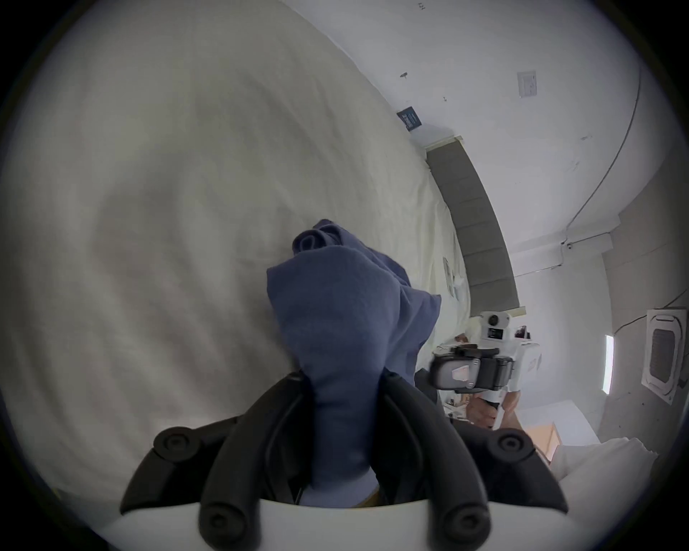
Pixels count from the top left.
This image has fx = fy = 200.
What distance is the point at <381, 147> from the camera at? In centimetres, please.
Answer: 39.0 centimetres
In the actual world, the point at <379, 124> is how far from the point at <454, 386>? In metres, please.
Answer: 0.583 metres
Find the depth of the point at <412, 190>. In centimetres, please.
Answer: 50.5 centimetres
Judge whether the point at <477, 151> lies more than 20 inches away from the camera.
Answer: Yes
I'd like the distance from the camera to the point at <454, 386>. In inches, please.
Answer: 8.3 inches
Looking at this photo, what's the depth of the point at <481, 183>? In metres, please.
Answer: 0.964 metres
